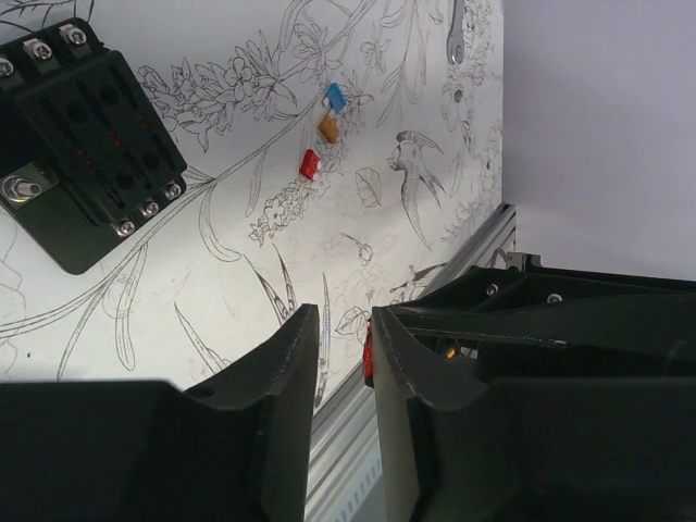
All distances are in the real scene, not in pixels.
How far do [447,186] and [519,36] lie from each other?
27.2 centimetres

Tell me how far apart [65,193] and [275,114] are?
0.136m

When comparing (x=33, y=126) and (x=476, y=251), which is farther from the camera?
(x=476, y=251)

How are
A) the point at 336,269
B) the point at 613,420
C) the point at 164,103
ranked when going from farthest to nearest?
1. the point at 336,269
2. the point at 164,103
3. the point at 613,420

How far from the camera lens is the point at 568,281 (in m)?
0.183

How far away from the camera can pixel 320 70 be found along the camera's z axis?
29.9cm

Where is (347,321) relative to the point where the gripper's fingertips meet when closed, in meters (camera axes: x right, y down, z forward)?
(0.005, 0.034, 0.230)

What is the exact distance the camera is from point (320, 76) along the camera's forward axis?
0.300 m

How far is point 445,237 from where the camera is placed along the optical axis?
528 millimetres

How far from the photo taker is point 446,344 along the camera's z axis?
6.74 inches

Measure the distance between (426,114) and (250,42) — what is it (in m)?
0.238

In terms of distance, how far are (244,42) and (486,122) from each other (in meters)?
0.428

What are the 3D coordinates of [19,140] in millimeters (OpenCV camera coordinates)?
(-125, -46, 160)

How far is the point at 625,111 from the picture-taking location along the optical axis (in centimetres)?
57.8

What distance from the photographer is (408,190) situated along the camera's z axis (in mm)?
432

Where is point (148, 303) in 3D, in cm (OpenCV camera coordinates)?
(-10.5, 2.2, 22.1)

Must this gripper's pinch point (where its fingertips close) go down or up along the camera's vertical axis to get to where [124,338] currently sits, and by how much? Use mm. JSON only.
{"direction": "down", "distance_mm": 21}

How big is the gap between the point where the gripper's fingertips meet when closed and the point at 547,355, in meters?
0.100

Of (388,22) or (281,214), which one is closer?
(281,214)

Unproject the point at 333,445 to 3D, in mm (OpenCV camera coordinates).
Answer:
(-14, 168, 390)

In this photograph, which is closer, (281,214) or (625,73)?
(281,214)

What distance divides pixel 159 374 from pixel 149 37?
6.77 inches

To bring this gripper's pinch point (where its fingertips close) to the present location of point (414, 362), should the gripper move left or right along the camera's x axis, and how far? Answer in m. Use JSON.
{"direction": "right", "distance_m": 0.021}

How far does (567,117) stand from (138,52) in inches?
23.72

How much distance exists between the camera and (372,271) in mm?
399

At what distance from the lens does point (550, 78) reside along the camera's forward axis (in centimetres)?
60.1

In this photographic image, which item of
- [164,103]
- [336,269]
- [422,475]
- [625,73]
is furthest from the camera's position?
[625,73]
